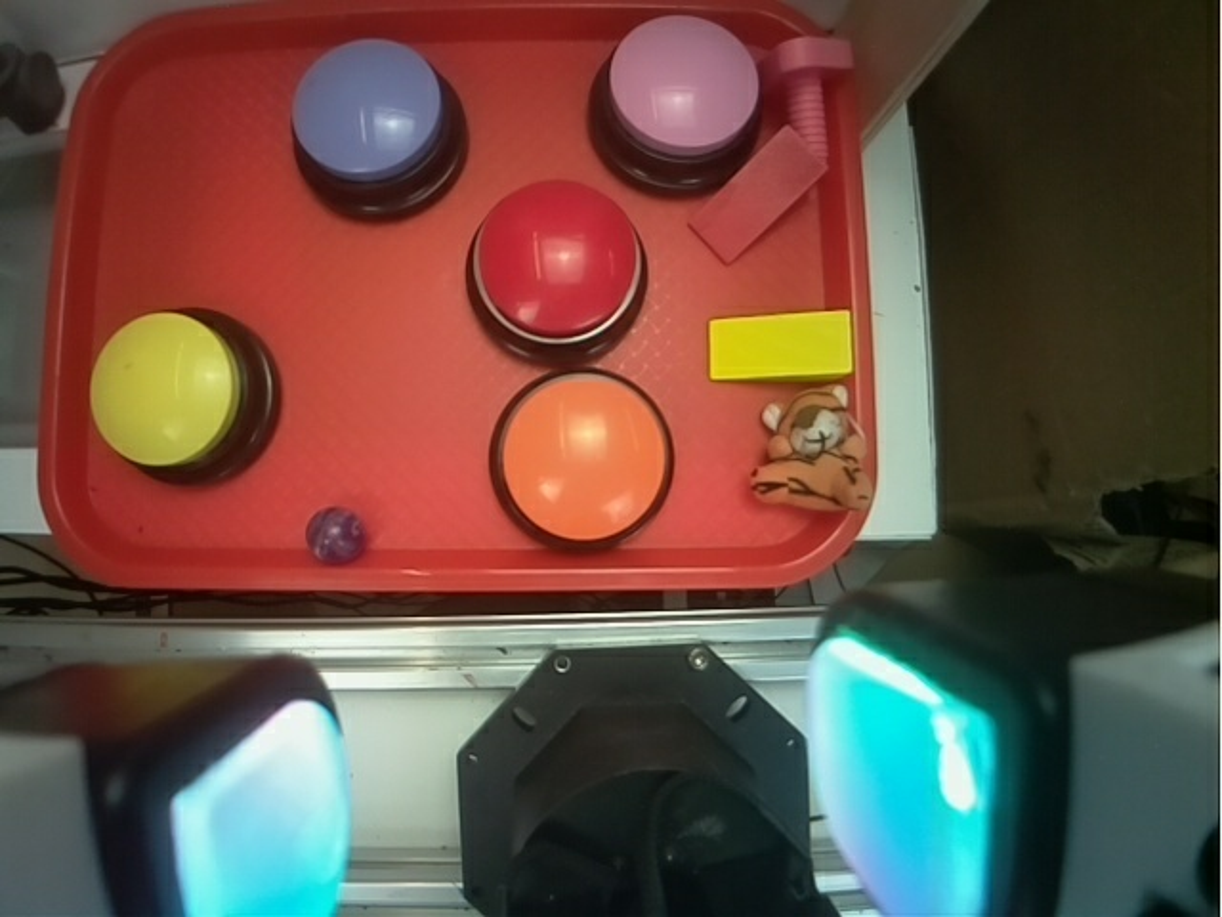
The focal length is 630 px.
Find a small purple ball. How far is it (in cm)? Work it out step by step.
Location: (337, 532)
Endpoints: (306, 535), (365, 535)
Span in the image = 365 − 306 = 59 px
Physical span ≈ 2.6 cm
Depth = focal length × physical span ÷ span in the image = 630 × 2.6 ÷ 59 = 27.8 cm
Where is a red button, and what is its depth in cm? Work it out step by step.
Location: (558, 262)
Endpoints: (470, 262), (642, 262)
Span in the image = 642 − 470 = 172 px
Physical span ≈ 8.1 cm
Depth = focal length × physical span ÷ span in the image = 630 × 8.1 ÷ 172 = 29.7 cm
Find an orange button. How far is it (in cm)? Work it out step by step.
Location: (579, 455)
Endpoints: (507, 509), (656, 409)
Span in the image = √((656 − 507)² + (509 − 409)²) = 179 px
Physical span ≈ 8.3 cm
Depth = focal length × physical span ÷ span in the image = 630 × 8.3 ÷ 179 = 29.2 cm
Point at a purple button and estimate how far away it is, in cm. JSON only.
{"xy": [377, 113], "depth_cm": 28.7}
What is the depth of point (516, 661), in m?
0.301
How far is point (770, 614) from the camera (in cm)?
31.4
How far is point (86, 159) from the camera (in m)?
0.306
